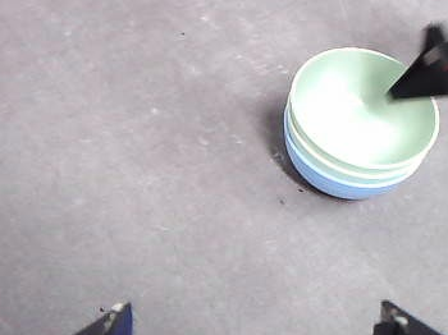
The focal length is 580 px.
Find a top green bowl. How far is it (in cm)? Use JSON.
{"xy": [343, 114], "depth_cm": 59.0}
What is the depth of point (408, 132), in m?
0.551
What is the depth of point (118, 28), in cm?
67.1
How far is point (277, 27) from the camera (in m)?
0.719
